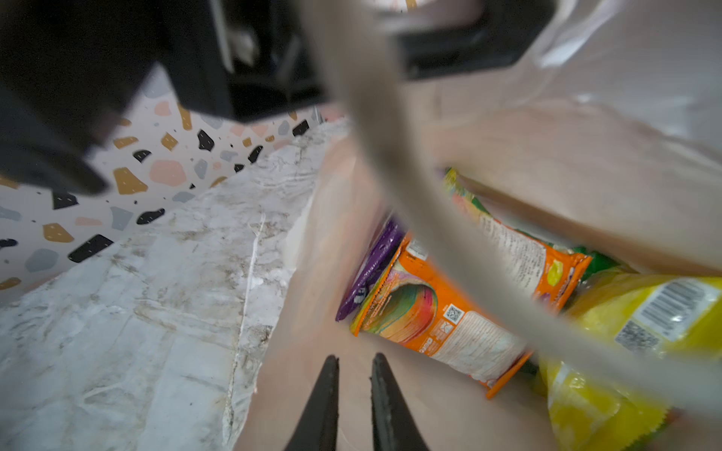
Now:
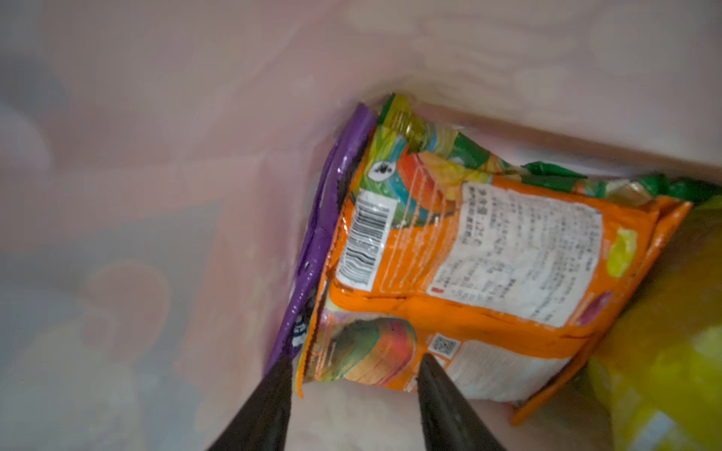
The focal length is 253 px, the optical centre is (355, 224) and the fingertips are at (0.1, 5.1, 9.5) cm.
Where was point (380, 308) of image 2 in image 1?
[424, 276]
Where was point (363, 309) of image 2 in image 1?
[416, 273]
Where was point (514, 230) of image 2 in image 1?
[502, 243]
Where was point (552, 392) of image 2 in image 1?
[515, 369]
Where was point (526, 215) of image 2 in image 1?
[508, 237]
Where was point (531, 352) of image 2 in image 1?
[504, 325]
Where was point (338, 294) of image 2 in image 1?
[406, 259]
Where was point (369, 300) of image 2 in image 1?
[422, 267]
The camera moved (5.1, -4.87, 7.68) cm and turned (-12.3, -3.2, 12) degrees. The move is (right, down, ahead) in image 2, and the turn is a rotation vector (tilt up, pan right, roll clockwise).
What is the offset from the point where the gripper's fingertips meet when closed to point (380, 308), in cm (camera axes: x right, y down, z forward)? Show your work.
In image 1: (424, 276)
Lens distortion: small
Corrected for the turn = (424, 276) rotated by (12.3, 3.2, -12) degrees = (442, 205)
Disparity in y = 205 - 308 = -103 px
Pixels from centre = 205 - 224 = -19 px
Depth = (focal length * move down - pixels from centre * move ahead) / disparity = (253 * (-4.87) - (-19) * 7.68) / (-103) = (-1232.11 - (-145.92)) / (-103) = -1086.19 / (-103) = 10.5 cm
Right of the camera ~ 1.0 cm
Down from the camera ~ 3.3 cm
Offset = (right, down, depth) - fingertips = (1.0, 3.3, 10.5) - (0.1, 5.1, 9.5) = (0.9, -1.8, 1.0) cm
Between the fingers? no
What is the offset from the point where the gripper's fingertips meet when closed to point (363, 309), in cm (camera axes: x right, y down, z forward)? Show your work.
In image 1: (416, 273)
Lens distortion: small
Corrected for the turn = (416, 273) rotated by (12.3, 3.2, -12) degrees = (433, 204)
Disparity in y = 204 - 309 = -105 px
Pixels from centre = 204 - 224 = -20 px
Depth = (focal length * move down - pixels from centre * move ahead) / disparity = (253 * (-4.87) - (-20) * 7.68) / (-105) = (-1232.11 - (-153.6)) / (-105) = -1078.51 / (-105) = 10.3 cm
Right of the camera ~ 0.3 cm
Down from the camera ~ 3.2 cm
Offset = (right, down, depth) - fingertips = (0.3, 3.2, 10.3) - (0.1, 5.1, 9.5) = (0.2, -1.9, 0.8) cm
Between the fingers? no
